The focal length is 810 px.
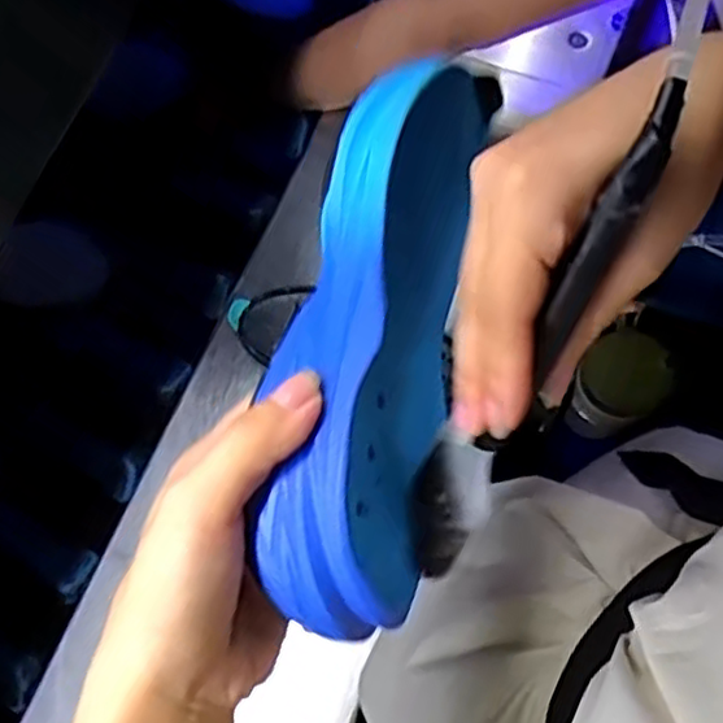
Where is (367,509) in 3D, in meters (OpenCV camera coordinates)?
(0.002, 0.054, 0.294)

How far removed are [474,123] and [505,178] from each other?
0.190 meters

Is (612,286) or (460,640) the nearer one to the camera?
(612,286)

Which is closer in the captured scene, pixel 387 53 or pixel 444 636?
pixel 444 636

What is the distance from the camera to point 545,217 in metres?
0.231

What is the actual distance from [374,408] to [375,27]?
1.694 feet

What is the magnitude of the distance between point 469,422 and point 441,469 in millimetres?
34

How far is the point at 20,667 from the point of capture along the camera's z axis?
0.666 metres

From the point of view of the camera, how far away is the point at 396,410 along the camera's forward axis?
0.321 metres

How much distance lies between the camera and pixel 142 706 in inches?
9.14

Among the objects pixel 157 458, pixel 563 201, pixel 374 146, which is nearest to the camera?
pixel 563 201

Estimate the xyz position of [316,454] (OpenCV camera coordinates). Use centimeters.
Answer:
(-1.4, 2.9, 25.1)

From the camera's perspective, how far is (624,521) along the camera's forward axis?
0.416 metres

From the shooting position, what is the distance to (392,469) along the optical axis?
0.307 m

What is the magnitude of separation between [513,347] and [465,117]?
19.9 centimetres

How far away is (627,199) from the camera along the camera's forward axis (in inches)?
9.00

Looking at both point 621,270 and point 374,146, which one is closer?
point 621,270

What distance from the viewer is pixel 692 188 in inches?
9.54

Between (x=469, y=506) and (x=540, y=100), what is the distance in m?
0.656

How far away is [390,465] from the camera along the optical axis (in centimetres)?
30.7

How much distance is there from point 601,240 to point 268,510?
128mm

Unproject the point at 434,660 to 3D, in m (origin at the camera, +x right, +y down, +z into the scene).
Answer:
(0.041, 0.167, 0.448)

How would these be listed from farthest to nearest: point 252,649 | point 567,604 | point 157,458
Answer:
point 157,458
point 567,604
point 252,649
